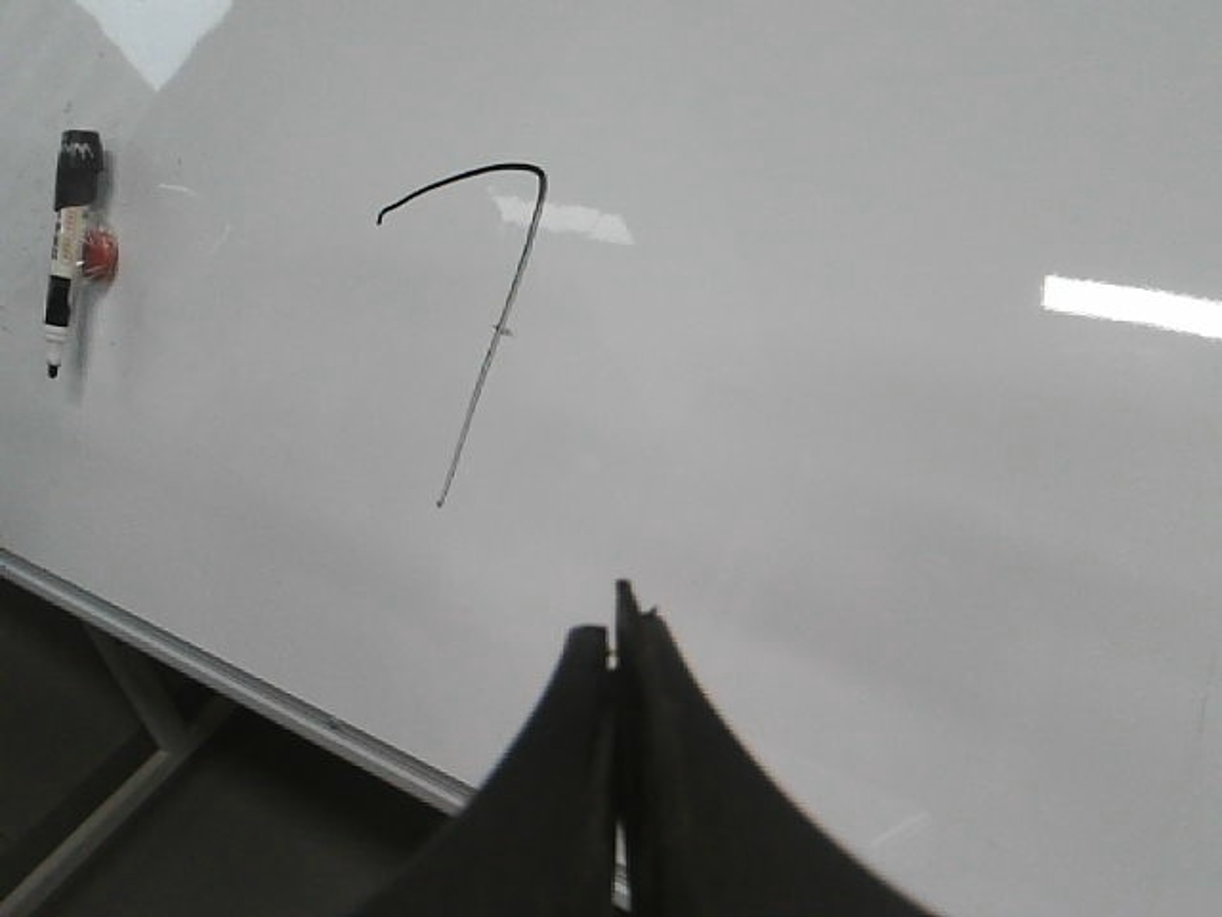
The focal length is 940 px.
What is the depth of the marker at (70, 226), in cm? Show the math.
Real size ≈ 14.5 cm
Opposite edges: (49, 377), (84, 131)
Size in the image = √((84 - 49)² + (377 - 131)²) = 248 px
Distance from the camera = focal length × real size / size in the image = 940 × 14.5 / 248 = 55.0 cm
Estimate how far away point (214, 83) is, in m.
0.50
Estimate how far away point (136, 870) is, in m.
1.16
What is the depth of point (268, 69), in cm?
48.2
